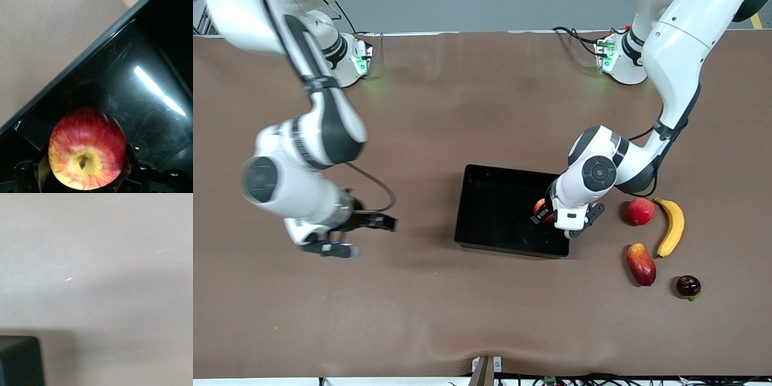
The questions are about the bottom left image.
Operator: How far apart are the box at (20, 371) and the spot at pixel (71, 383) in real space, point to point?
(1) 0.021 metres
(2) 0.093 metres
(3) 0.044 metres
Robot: 2
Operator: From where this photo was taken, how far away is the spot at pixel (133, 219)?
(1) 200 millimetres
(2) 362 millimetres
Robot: 2
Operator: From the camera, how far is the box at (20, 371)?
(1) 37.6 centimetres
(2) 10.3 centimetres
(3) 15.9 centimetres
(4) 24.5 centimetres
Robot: 1
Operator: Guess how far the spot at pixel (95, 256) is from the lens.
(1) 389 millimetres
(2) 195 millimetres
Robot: 1
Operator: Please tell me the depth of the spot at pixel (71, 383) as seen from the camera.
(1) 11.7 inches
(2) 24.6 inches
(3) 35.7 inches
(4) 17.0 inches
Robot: 4
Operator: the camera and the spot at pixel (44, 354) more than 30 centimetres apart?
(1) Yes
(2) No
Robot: 1
